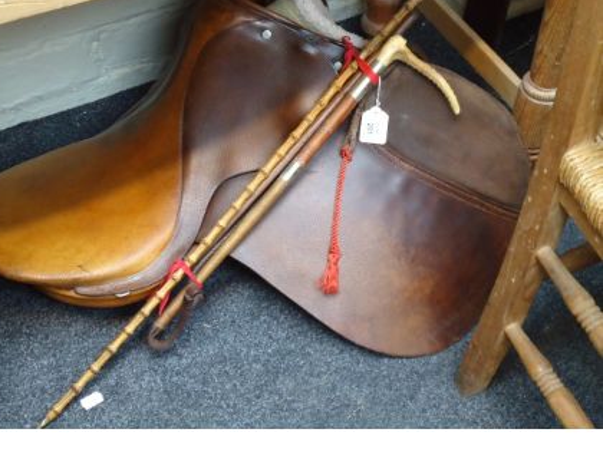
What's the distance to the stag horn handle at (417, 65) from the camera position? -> 209.4 cm.
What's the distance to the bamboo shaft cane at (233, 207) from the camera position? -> 205.7 cm.
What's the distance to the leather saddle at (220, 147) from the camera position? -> 211.6 cm.
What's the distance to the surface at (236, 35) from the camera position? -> 211.9 cm.
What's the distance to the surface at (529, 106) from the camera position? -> 222.1 cm.
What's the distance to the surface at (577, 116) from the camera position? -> 175.3 cm.
